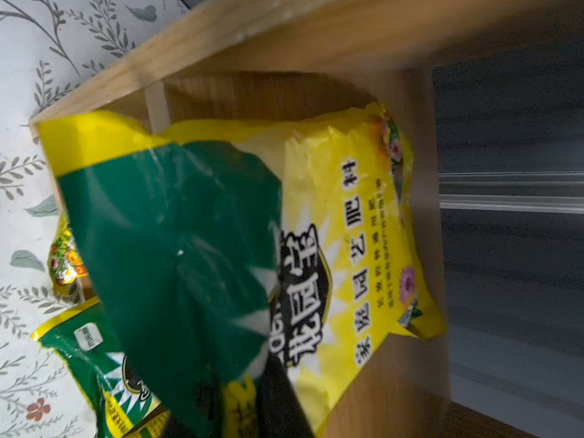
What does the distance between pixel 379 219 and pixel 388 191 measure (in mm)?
13

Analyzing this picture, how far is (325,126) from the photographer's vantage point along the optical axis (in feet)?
0.382

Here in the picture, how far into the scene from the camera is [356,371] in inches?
5.37

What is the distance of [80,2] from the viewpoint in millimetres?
203

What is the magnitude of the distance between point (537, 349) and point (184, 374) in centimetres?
49.4

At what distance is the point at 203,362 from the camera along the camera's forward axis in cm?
7.2

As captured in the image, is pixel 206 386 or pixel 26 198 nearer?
pixel 206 386

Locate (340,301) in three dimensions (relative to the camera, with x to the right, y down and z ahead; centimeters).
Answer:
(1.6, 2.8, 12.5)

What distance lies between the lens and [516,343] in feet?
1.497

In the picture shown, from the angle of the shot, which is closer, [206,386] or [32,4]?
[206,386]

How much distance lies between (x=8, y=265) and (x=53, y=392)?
0.093 metres

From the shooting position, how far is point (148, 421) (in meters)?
0.252

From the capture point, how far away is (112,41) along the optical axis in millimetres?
225

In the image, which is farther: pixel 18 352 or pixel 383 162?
pixel 18 352

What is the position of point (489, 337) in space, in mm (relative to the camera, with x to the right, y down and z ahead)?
(245, 138, 472)

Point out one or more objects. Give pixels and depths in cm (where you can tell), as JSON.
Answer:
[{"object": "shelf", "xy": [292, 34]}, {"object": "fertilizer bag", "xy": [331, 227], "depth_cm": 11.8}]

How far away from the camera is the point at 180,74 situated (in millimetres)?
87

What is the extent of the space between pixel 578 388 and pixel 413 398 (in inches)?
9.98
